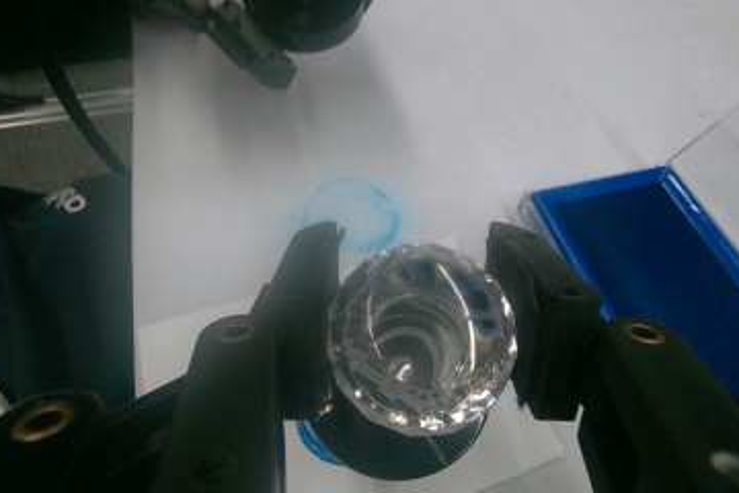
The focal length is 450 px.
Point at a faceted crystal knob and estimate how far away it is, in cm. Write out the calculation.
Location: (421, 323)
Endpoints: (422, 245), (422, 434)
Apparent size = 434 - 245 = 189 px
Physical size ≈ 3.2 cm
Distance from the camera = focal length · physical size / apparent size = 450 · 3.2 / 189 = 7.6 cm
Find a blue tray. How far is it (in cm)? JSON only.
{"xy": [629, 229], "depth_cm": 21.7}
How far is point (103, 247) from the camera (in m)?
0.243
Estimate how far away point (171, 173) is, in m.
0.233
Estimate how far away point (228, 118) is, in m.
0.257
